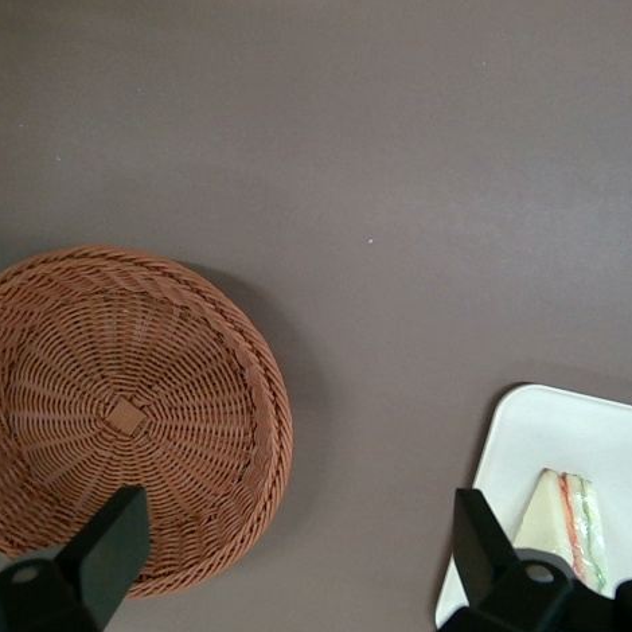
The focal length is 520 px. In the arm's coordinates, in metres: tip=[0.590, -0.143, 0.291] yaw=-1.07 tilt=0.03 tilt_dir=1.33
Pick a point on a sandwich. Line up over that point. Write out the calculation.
Sandwich: at (570, 529)
Where the gripper would land: (334, 338)
Gap right in the image ≈ 0.198 m
Gap up in the image ≈ -0.160 m
Image right, in the arm's axes = (cos(yaw), sin(yaw)) = (cos(-1.07), sin(-1.07)) = (0.480, -0.877)
Image up, in the arm's axes = (-sin(yaw), cos(yaw)) = (0.877, 0.480)
Move = gap right * image right + gap up * image up = 0.198 * (0.480, -0.877) + (-0.160) * (0.877, 0.480) = (-0.045, -0.250) m
Target = tip + move = (0.590, -0.143) + (-0.045, -0.250) = (0.545, -0.393) m
Distance to move = sqrt((-0.045)^2 + (-0.250)^2) = 0.254 m
Lined up to begin with (within 0.02 m)? 0.254 >= 0.02, so no
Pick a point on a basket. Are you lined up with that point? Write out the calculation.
Basket: at (112, 416)
Where the gripper would land: (334, 338)
Gap right in the image ≈ -0.192 m
Gap up in the image ≈ -0.063 m
Image right, in the arm's axes = (cos(yaw), sin(yaw)) = (cos(-1.07), sin(-1.07)) = (0.480, -0.877)
Image up, in the arm's axes = (-sin(yaw), cos(yaw)) = (0.877, 0.480)
Move = gap right * image right + gap up * image up = -0.192 * (0.480, -0.877) + (-0.063) * (0.877, 0.480) = (-0.147, 0.138) m
Target = tip + move = (0.590, -0.143) + (-0.147, 0.138) = (0.443, -0.005) m
Distance to move = sqrt((-0.147)^2 + 0.138^2) = 0.202 m
Lined up (within 0.02 m)? 0.202 >= 0.02, so no
